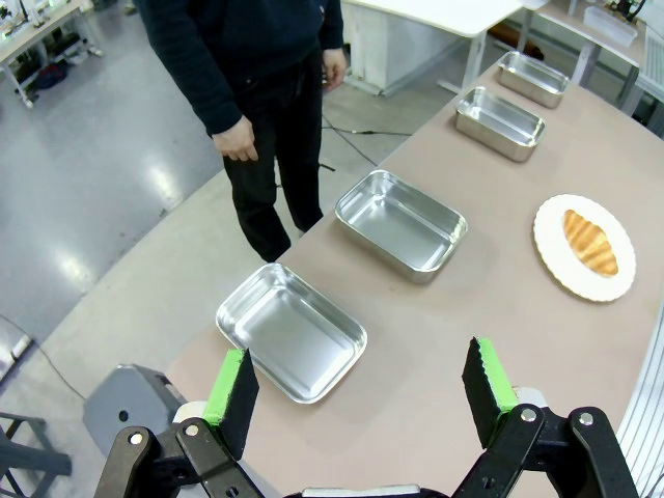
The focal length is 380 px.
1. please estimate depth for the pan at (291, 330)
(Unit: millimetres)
528 millimetres.
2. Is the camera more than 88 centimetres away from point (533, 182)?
Nope.
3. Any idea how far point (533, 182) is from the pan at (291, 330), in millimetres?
534 millimetres.
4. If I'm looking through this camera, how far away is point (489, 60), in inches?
96.7 inches.
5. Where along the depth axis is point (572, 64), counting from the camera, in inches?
97.6 inches.
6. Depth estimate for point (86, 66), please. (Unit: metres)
2.926 metres.
